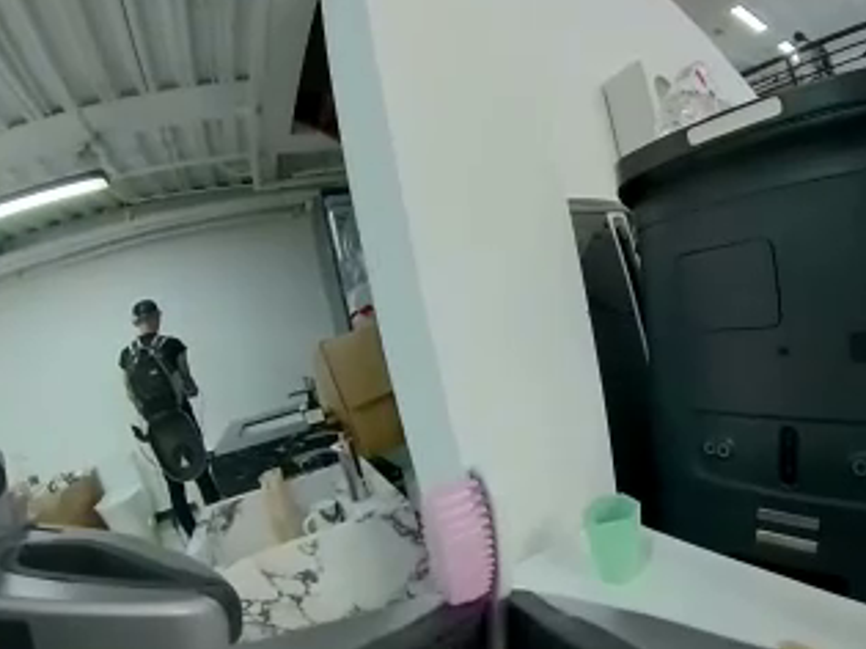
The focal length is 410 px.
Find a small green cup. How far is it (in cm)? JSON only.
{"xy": [611, 515], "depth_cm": 48.0}
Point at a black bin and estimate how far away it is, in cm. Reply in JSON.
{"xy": [812, 229], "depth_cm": 43.2}
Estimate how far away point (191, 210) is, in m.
2.909
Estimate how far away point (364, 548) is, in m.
0.725
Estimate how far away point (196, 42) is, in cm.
157.1
